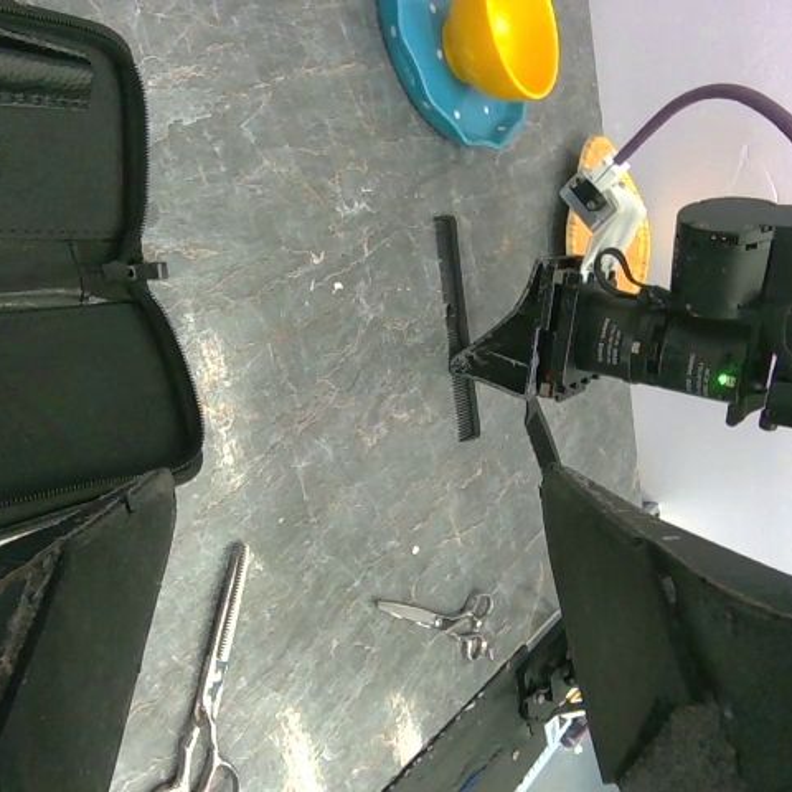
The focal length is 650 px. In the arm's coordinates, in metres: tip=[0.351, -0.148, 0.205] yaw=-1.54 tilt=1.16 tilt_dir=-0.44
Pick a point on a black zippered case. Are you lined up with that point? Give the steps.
Black zippered case: at (9, 383)
Where the gripper would land, going straight down: (61, 468)
Offset right in the picture ≈ -0.019 m
Offset up in the picture ≈ 0.036 m
Picture right, in the arm's axes = (cos(yaw), sin(yaw)) = (cos(-1.54), sin(-1.54)) = (0.031, -1.000)
Picture up, in the arm's axes = (-sin(yaw), cos(yaw)) = (1.000, 0.031)
Move = offset right * picture right + offset up * picture up = -0.019 * (0.031, -1.000) + 0.036 * (1.000, 0.031) = (0.035, 0.020) m
Target = tip + move = (0.351, -0.148) + (0.035, 0.020) = (0.386, -0.128) m
Distance to move = sqrt(0.035^2 + 0.020^2) = 0.040 m
Lined up (within 0.02 m)? 0.040 >= 0.02, so no
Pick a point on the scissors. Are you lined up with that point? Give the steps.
Scissors: at (207, 705)
Where the gripper would land, going straight down: (61, 468)
Offset right in the picture ≈ 0.090 m
Offset up in the picture ≈ -0.129 m
Picture right, in the arm's axes = (cos(yaw), sin(yaw)) = (cos(-1.54), sin(-1.54)) = (0.031, -1.000)
Picture up, in the arm's axes = (-sin(yaw), cos(yaw)) = (1.000, 0.031)
Move = offset right * picture right + offset up * picture up = 0.090 * (0.031, -1.000) + (-0.129) * (1.000, 0.031) = (-0.126, -0.094) m
Target = tip + move = (0.351, -0.148) + (-0.126, -0.094) = (0.225, -0.242) m
Distance to move = sqrt((-0.126)^2 + (-0.094)^2) = 0.157 m
Lined up (within 0.02 m)? 0.157 >= 0.02, so no
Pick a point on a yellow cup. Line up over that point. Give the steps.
Yellow cup: at (484, 58)
Where the gripper would land, going straight down: (61, 468)
Offset right in the picture ≈ 0.278 m
Offset up in the picture ≈ 0.291 m
Picture right, in the arm's axes = (cos(yaw), sin(yaw)) = (cos(-1.54), sin(-1.54)) = (0.031, -1.000)
Picture up, in the arm's axes = (-sin(yaw), cos(yaw)) = (1.000, 0.031)
Move = offset right * picture right + offset up * picture up = 0.278 * (0.031, -1.000) + 0.291 * (1.000, 0.031) = (0.300, -0.269) m
Target = tip + move = (0.351, -0.148) + (0.300, -0.269) = (0.651, -0.417) m
Distance to move = sqrt(0.300^2 + (-0.269)^2) = 0.403 m
Lined up before the move (within 0.02 m)? 0.403 >= 0.02, so no
